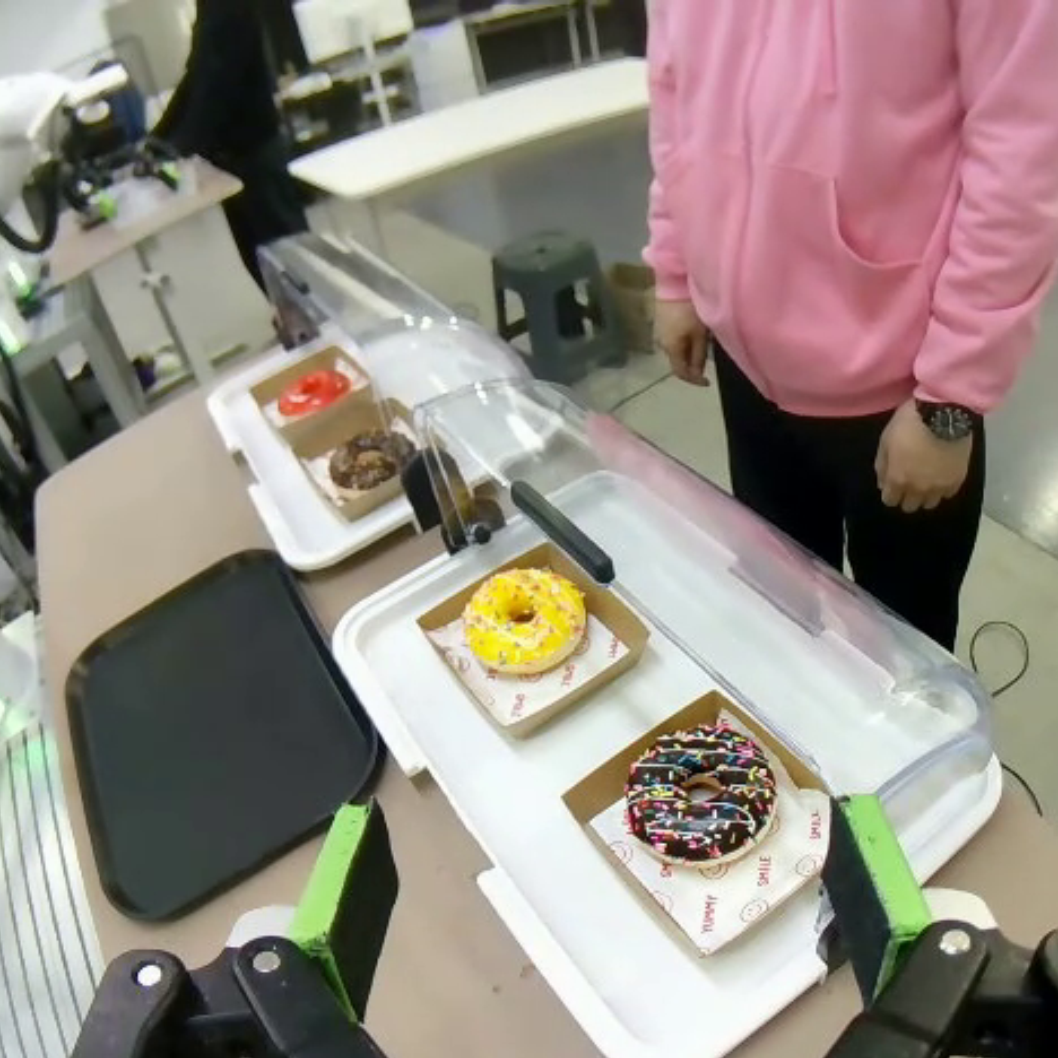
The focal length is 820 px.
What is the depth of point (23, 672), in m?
0.945
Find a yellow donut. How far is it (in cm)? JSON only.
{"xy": [527, 611], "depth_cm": 62.9}
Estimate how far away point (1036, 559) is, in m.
1.734
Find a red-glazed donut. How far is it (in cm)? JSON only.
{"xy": [310, 394], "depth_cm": 94.8}
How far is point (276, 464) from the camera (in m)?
0.907
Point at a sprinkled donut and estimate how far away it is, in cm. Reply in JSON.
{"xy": [688, 830], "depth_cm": 48.3}
